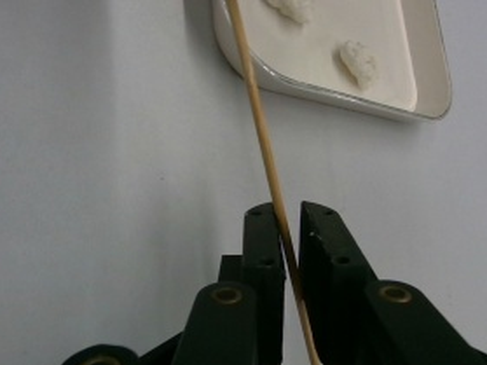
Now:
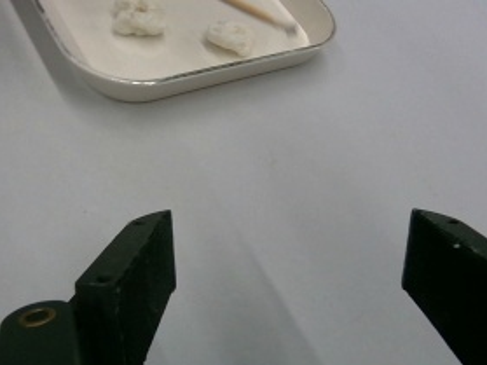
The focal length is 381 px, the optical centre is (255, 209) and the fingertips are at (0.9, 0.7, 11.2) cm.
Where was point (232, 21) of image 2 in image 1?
[369, 49]
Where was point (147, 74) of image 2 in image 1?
[275, 62]
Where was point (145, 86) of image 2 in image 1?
[271, 76]
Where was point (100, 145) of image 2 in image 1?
[201, 111]
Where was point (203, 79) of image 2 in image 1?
[322, 97]
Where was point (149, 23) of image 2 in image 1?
[301, 9]
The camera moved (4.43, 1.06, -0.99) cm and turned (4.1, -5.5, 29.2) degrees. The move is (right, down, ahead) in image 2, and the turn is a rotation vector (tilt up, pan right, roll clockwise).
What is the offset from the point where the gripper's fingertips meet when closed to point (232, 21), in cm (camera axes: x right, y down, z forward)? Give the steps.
In image 1: (369, 49)
Lens distortion: small
Without the rotation = (369, 49) rotated by (-4.1, 5.5, -29.2) degrees = (318, 32)
Shift in x = 318 − 232 = 86 px
Pixels from centre = 318 − 255 = 63 px
Depth = (focal length × move right − pixels from centre × move ahead) / shift = (381 × 4.43 − 63 × (-0.99)) / 86 = (1687.83 − (-62.37)) / 86 = 1750.2 / 86 = 20.4 cm
Right of the camera = (x − centre x) × depth / focal length = (232 − 255) × 20.4 / 381 = -1.2 cm
Down from the camera = (y − centre y) × depth / focal length = (21 − 209) × 20.4 / 381 = -10.1 cm
Offset = (right, down, depth) − fingertips = (-1.2, -10.1, 20.4) − (0.9, 0.7, 11.2) = (-2.1, -10.8, 9.2) cm
Would closing now pinch that exact spot? no
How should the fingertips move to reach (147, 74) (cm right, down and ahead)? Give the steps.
In image 1: (275, 62)
Lens distortion: small
Without the rotation = (275, 62) rotated by (-4.1, 5.5, -29.2) degrees = (243, 91)
Shift in x = 243 − 147 = 96 px
Pixels from centre = 243 − 255 = -12 px
Depth = (focal length × move right − pixels from centre × move ahead) / shift = (381 × 4.43 − (-12) × (-0.99)) / 96 = (1687.83 − 11.88) / 96 = 1675.95 / 96 = 17.5 cm
Right of the camera = (x − centre x) × depth / focal length = (147 − 255) × 17.5 / 381 = -5.0 cm
Down from the camera = (y − centre y) × depth / focal length = (74 − 209) × 17.5 / 381 = -6.2 cm
Offset = (right, down, depth) − fingertips = (-5.0, -6.2, 17.5) − (0.9, 0.7, 11.2) = (-5.9, -6.9, 6.3) cm
Would closing now pinch that exact spot? no
